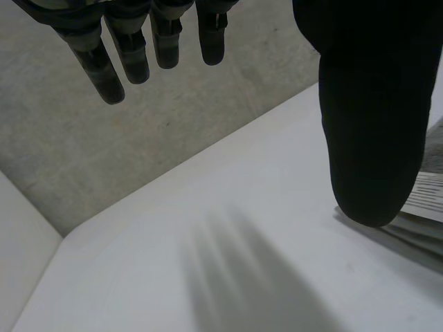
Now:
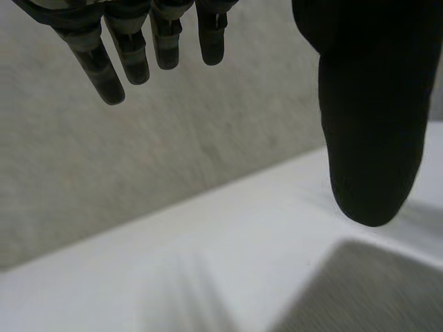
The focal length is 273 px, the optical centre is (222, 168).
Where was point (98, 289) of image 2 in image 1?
[182, 211]
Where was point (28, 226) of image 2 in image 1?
[99, 180]
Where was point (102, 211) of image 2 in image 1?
[162, 156]
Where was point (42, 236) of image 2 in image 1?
[114, 187]
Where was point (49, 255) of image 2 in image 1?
[124, 202]
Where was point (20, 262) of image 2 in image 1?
[101, 213]
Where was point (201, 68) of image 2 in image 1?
out of view
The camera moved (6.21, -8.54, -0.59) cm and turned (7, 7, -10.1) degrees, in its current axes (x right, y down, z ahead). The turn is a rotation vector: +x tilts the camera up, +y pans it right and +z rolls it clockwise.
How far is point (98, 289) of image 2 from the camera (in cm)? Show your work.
Same point in image 1: (182, 211)
Lens distortion: small
Without the rotation = (182, 211) rotated by (-7, -7, 10.1) degrees = (135, 236)
Disparity in y = 236 - 289 = -53 px
Pixels from centre = 236 - 168 = 68 px
Depth = (focal length × move down - pixels from centre × move ahead) / disparity = (273 × (-8.54) - 68 × (-0.59)) / (-53) = (-2331.42 - (-40.12)) / (-53) = -2291.3 / (-53) = 43.2 cm
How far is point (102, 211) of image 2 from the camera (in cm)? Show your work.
Same point in image 1: (162, 156)
Lens distortion: small
Without the rotation = (162, 156) rotated by (-7, -7, 10.1) degrees = (126, 176)
Disparity in y = 176 - 211 = -35 px
Pixels from centre = 176 - 168 = 8 px
Depth = (focal length × move down - pixels from centre × move ahead) / disparity = (273 × (-8.54) - 8 × (-0.59)) / (-35) = (-2331.42 - (-4.72)) / (-35) = -2326.7 / (-35) = 66.5 cm
